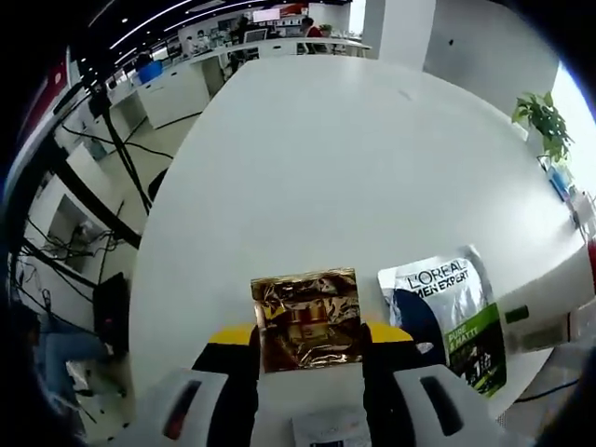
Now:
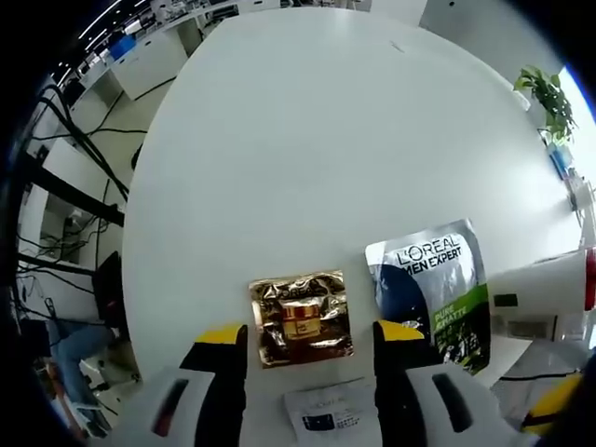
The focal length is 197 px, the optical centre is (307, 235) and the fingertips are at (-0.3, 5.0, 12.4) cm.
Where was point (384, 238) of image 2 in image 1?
[394, 265]
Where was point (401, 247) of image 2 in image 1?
[412, 272]
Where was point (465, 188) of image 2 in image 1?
[468, 218]
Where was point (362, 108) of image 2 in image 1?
[373, 149]
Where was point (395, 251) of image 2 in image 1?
[406, 276]
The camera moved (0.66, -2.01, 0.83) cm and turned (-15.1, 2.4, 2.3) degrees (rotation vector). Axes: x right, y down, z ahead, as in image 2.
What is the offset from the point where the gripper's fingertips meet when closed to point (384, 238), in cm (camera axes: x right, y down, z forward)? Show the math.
In image 1: (394, 265)
Lens distortion: small
With the camera's turn undone = (394, 265) rotated by (15.1, -2.4, -2.3) degrees = (384, 209)
Shift in y = 209 − 238 = -29 px
Pixels from centre = 209 − 235 = -26 px
Depth = (focal length × move down − pixels from centre × move ahead) / shift = (197 × (-2.01) − (-26) × 0.83) / (-29) = (-395.97 − (-21.58)) / (-29) = -374.39 / (-29) = 12.9 cm
Right of the camera ≈ 5.3 cm
Down from the camera ≈ 0.3 cm
Offset = (right, down, depth) − fingertips = (5.3, 0.3, 12.9) − (-0.3, 5.0, 12.4) = (5.6, -4.7, 0.5) cm
Between the fingers? no
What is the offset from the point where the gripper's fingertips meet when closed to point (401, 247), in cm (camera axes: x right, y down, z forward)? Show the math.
In image 1: (412, 272)
Lens distortion: too large to triangulate
Estimated depth ≈ 13.3 cm
Right of the camera ≈ 6.9 cm
Down from the camera ≈ 0.9 cm
Offset = (right, down, depth) − fingertips = (6.9, 0.9, 13.3) − (-0.3, 5.0, 12.4) = (7.2, -4.1, 0.9) cm
Between the fingers? no
